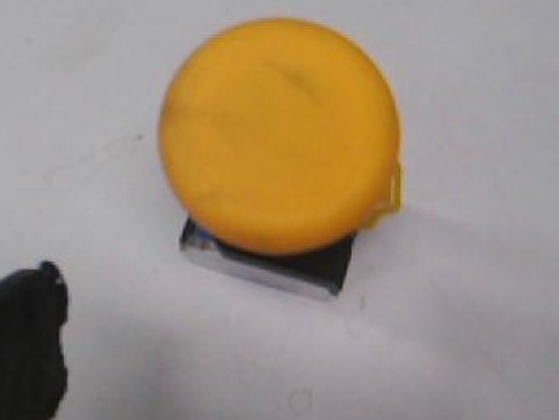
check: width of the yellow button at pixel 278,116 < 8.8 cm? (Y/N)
Y
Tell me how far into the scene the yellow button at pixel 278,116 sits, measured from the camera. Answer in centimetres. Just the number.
12.4
